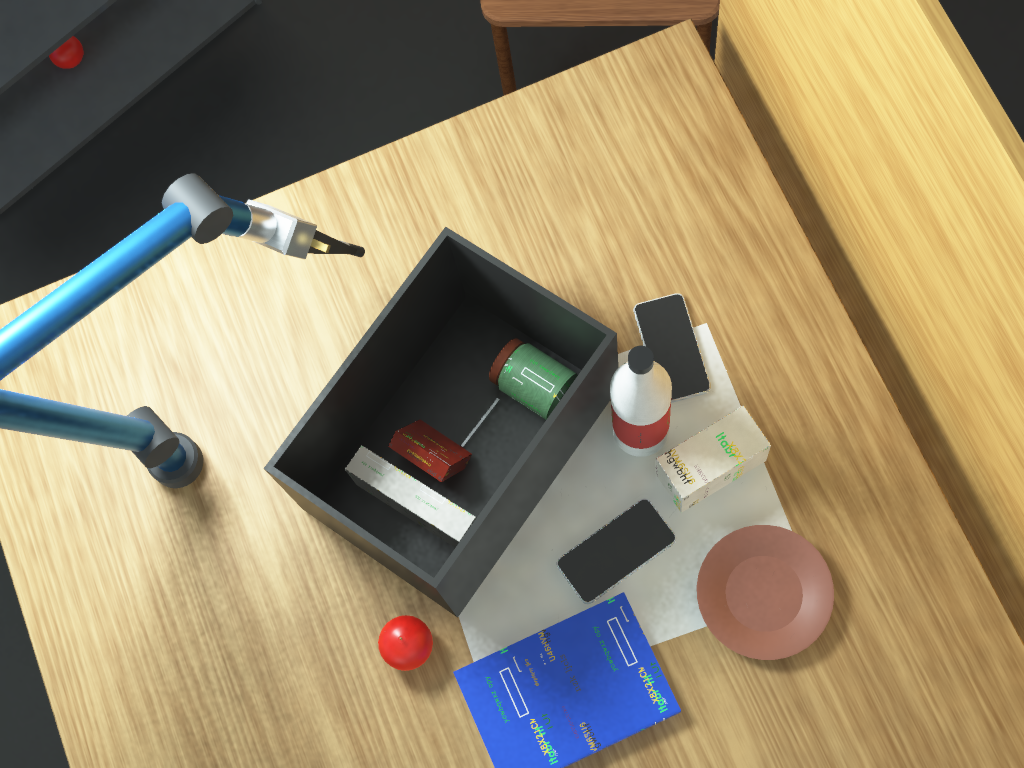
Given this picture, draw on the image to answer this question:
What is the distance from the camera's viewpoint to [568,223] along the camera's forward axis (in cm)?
211.5

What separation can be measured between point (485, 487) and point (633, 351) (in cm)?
37.0

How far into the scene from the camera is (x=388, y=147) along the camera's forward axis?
2.176m

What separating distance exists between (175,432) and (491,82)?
56.37 inches

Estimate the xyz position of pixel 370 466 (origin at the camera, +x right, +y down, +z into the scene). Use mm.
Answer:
(-183, 107, 1936)

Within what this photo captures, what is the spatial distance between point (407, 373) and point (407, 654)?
0.393 metres

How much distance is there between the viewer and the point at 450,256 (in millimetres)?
1939

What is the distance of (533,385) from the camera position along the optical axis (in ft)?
6.456

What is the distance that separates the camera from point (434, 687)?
1.932 metres

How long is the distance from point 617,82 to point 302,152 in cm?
118.1

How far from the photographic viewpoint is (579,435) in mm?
1981

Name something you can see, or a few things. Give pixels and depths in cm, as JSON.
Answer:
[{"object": "jar", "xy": [531, 377], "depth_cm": 196.9}]

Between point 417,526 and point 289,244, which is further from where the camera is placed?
point 417,526

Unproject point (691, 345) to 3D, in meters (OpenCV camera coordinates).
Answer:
(0.245, -0.052, 2.036)

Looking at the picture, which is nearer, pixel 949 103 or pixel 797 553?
pixel 949 103

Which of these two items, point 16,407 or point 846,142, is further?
point 846,142

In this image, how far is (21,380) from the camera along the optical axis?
83.13 inches

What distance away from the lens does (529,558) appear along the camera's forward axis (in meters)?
1.973
